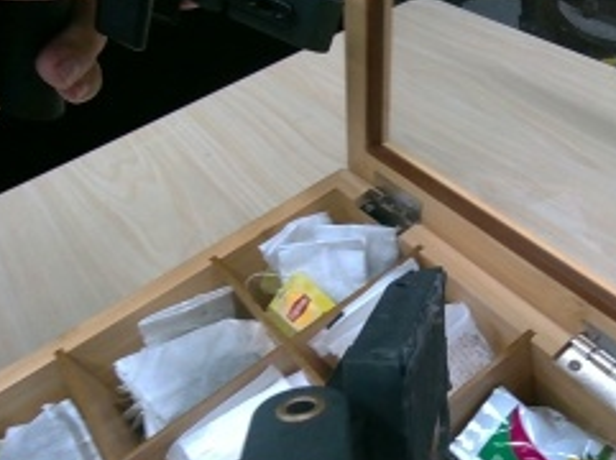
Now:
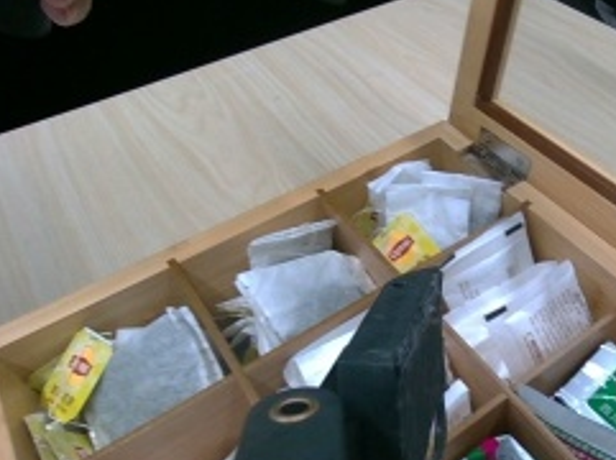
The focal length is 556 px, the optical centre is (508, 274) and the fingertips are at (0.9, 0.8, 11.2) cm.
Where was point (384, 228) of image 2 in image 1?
[280, 289]
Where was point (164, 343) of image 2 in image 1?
[41, 443]
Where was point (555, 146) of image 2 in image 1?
[444, 187]
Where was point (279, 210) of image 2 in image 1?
[171, 285]
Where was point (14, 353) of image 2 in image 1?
out of view
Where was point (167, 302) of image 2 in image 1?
[46, 399]
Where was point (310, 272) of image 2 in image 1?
[200, 346]
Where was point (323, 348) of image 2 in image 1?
[210, 426]
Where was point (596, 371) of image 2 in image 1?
[487, 421]
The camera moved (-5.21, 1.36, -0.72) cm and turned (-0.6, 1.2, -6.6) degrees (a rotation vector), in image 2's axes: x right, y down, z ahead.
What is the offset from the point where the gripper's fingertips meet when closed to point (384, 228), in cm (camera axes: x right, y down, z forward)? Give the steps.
In image 1: (280, 289)
Lens distortion: small
Without the rotation = (280, 289) rotated by (0.6, -1.2, 6.6) degrees = (266, 256)
Parallax in x = 266 - 384 = -118 px
Pixels from centre = 266 - 508 = -242 px
Depth = (focal length * move right - pixels from centre * move ahead) / parallax = (556 * (-5.21) - (-242) * (-0.72)) / (-118) = (-2896.76 - 174.24) / (-118) = -3071 / (-118) = 26.0 cm
Right of the camera = (x - centre x) * depth / focal length = (384 - 508) * 26.0 / 556 = -5.8 cm
Down from the camera = (y - centre y) * depth / focal length = (228 - 274) * 26.0 / 556 = -2.2 cm
From the fingertips = (right, down, depth) - fingertips = (-5.8, -2.2, 26.0) - (0.9, 0.8, 11.2) = (-6.7, -3.0, 14.8) cm
Between the fingers? no
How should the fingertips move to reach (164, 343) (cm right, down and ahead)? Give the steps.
In image 1: (41, 443)
Lens distortion: small
Without the rotation = (41, 443) rotated by (0.6, -1.2, 6.6) degrees = (6, 383)
Parallax in x = 6 - 164 = -158 px
Pixels from centre = 6 - 508 = -502 px
Depth = (focal length * move right - pixels from centre * move ahead) / parallax = (556 * (-5.21) - (-502) * (-0.72)) / (-158) = (-2896.76 - 361.44) / (-158) = -3258.2 / (-158) = 20.6 cm
Right of the camera ≈ -12.9 cm
Down from the camera ≈ 2.6 cm
From the fingertips = (right, down, depth) - fingertips = (-12.9, 2.6, 20.6) - (0.9, 0.8, 11.2) = (-13.8, 1.8, 9.4) cm
Between the fingers? no
